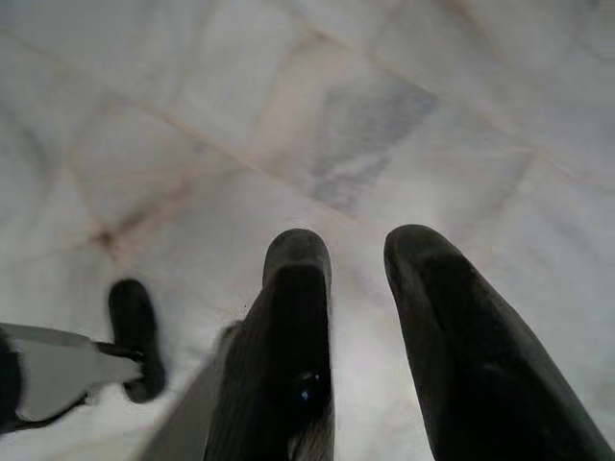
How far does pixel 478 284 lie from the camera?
69 mm

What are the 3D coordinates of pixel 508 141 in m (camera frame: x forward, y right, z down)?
(0.649, 0.339, -0.141)

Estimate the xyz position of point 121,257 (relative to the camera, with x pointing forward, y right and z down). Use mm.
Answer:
(636, -310, 54)

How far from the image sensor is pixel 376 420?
2.047ft

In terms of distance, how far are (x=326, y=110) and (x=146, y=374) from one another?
49.4cm

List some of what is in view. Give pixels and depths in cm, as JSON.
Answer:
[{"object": "marble floor", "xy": [383, 115], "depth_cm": 64.6}]

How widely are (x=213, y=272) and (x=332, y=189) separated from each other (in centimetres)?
24.0

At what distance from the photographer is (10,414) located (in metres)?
0.31

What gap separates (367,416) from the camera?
0.62 m

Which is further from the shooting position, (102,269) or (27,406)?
(102,269)

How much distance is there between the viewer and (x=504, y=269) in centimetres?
63.9

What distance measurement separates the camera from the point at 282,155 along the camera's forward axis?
64.3cm

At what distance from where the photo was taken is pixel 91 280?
0.64 m

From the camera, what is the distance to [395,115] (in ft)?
2.12

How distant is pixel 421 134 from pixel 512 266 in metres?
0.27

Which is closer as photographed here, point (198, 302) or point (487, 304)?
point (487, 304)

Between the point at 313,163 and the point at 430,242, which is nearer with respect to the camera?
the point at 430,242
